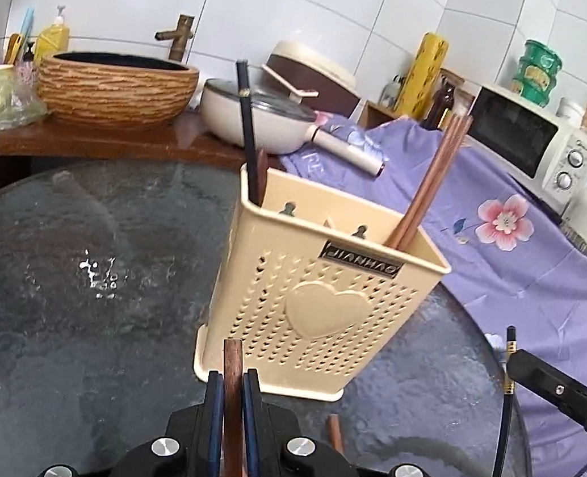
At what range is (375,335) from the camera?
24.1 cm

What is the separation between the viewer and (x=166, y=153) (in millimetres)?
645

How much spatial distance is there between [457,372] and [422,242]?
0.818 feet

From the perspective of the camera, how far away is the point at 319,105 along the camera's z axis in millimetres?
966

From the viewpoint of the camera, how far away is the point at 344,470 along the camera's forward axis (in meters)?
0.064

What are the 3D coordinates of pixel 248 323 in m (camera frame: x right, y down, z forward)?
(-0.029, 0.056, 0.223)

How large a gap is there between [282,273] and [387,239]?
11.3 cm

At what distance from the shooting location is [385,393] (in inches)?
12.42

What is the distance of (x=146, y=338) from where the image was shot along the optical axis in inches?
10.38

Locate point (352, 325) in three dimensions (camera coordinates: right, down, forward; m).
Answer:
(0.041, 0.058, 0.231)

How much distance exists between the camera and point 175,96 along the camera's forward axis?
26.54 inches

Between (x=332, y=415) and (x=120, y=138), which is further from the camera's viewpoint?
(x=120, y=138)

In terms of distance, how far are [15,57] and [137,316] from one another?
3.055 feet

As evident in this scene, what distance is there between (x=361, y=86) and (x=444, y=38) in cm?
44.8

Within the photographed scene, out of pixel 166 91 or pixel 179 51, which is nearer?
pixel 166 91

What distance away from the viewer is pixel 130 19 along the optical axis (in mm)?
806

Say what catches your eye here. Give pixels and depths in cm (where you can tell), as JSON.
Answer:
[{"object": "microwave", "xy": [536, 141]}, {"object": "black utensil", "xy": [249, 134], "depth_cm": 20.4}, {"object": "brown wooden chopstick", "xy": [232, 476], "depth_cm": 9.8}, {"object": "woven basin", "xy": [117, 90], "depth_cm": 56.6}, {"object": "cream perforated utensil holder", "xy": [321, 305], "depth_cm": 21.6}, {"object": "round glass table", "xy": [37, 305]}]

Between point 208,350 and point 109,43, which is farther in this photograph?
point 109,43
